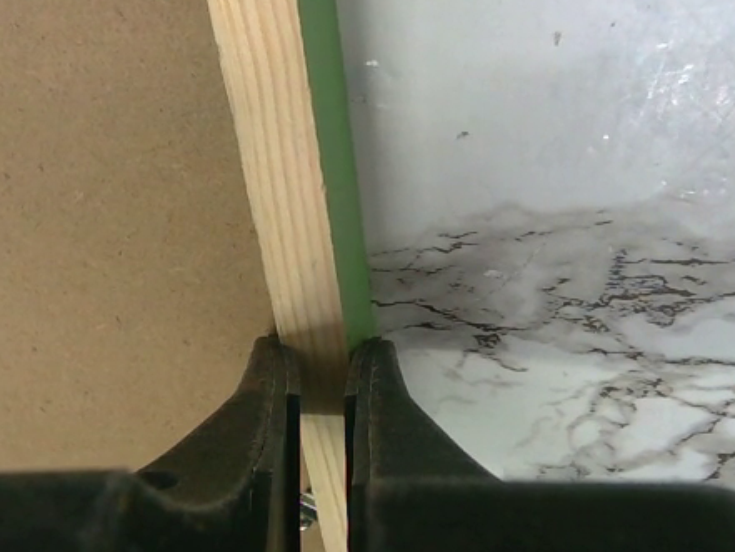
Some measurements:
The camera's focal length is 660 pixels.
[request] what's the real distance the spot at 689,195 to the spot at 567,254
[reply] About 25 millimeters
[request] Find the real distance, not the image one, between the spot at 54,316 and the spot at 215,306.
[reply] About 49 millimeters
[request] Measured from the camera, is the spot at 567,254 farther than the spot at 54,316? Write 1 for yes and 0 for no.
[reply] 0
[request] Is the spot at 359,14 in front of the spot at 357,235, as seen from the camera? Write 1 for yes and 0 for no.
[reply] 1
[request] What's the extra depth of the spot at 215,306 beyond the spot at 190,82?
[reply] About 29 millimeters
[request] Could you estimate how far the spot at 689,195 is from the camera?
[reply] About 122 millimeters
